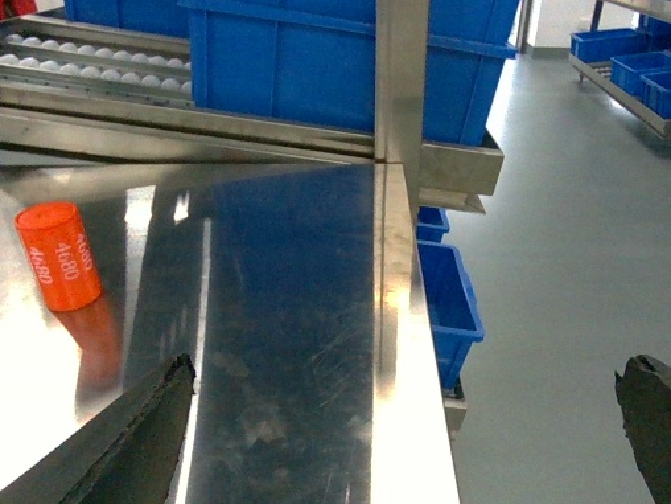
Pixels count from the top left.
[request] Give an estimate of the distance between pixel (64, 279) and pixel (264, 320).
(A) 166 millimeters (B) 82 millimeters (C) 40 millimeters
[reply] (A) 166 millimeters
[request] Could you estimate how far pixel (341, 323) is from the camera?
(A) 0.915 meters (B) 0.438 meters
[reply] (B) 0.438 meters
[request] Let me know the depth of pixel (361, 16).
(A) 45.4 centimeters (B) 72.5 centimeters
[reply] (B) 72.5 centimeters
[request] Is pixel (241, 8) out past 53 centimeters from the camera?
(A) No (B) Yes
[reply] (B) Yes
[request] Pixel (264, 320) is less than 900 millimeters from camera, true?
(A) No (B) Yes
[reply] (B) Yes
